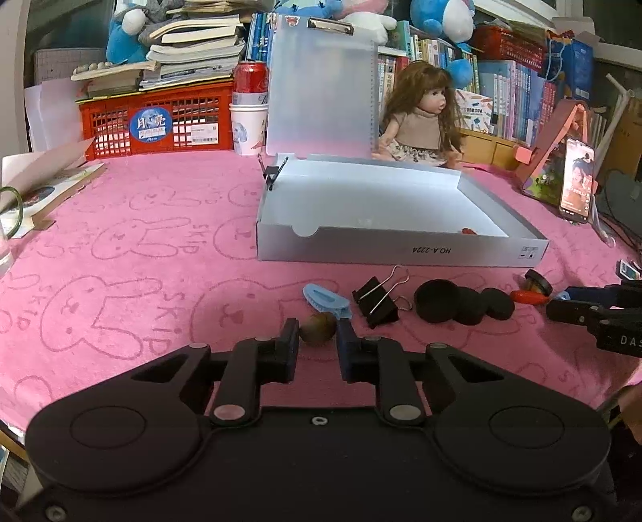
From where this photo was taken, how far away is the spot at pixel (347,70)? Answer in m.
~0.542 m.
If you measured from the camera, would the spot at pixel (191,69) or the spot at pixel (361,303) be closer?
The spot at pixel (361,303).
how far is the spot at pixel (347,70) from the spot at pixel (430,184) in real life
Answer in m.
~0.311 m.
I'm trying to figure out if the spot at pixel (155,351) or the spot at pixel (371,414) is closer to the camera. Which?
The spot at pixel (371,414).
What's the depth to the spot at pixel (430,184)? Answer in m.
~0.453 m.
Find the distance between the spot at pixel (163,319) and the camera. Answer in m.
~0.180 m.
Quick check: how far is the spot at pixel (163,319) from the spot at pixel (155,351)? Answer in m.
~0.028 m.
